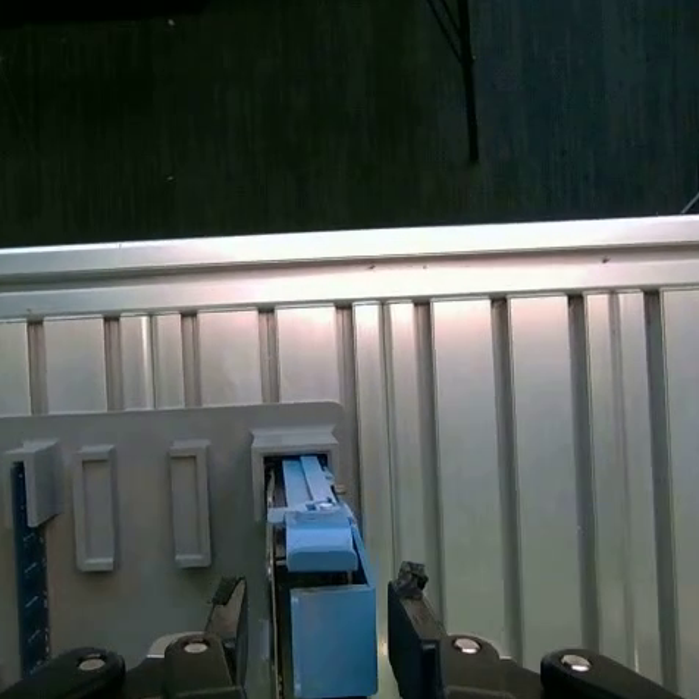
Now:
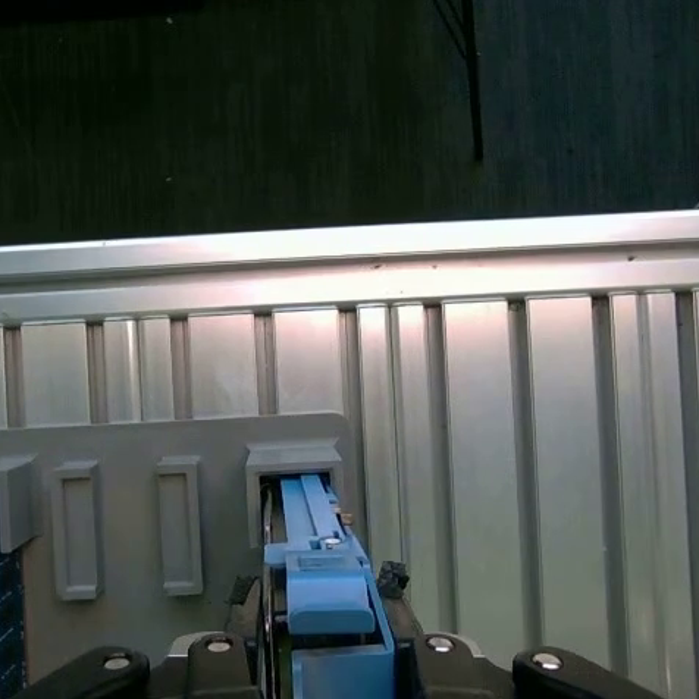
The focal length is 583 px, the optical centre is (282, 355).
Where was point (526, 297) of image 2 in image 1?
[508, 296]
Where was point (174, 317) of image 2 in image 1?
[184, 313]
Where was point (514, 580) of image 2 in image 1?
[496, 556]
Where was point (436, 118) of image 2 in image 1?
[433, 119]
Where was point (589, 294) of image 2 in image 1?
[565, 293]
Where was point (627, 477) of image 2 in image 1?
[600, 462]
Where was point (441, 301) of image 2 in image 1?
[430, 300]
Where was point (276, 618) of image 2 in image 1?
[277, 563]
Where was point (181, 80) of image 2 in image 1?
[183, 80]
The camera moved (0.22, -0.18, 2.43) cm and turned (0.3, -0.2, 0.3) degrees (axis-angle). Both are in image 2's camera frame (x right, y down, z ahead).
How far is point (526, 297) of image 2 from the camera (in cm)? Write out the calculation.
In image 1: (508, 296)
Lens distortion: small
Without the rotation = (508, 296) rotated by (-0.3, 0.2, -0.3) degrees = (510, 298)
Shift in x = 510 − 526 = -16 px
Pixels from centre = 510 − 282 = 228 px
Depth = (focal length × move right − pixels from centre × move ahead) ÷ shift = (583 × 0.22 − 228 × 2.43) ÷ (-16) = (128.26 − 554.04) ÷ (-16) = -425.78 ÷ (-16) = 26.6 cm
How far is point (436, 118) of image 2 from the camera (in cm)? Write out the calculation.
In image 1: (433, 119)
Lens distortion: small
Without the rotation = (433, 119) rotated by (-0.3, 0.2, -0.3) degrees = (434, 122)
Shift in y = 122 − 118 = 4 px, too small to triangulate
Depth by eye ≈ 109.3 cm
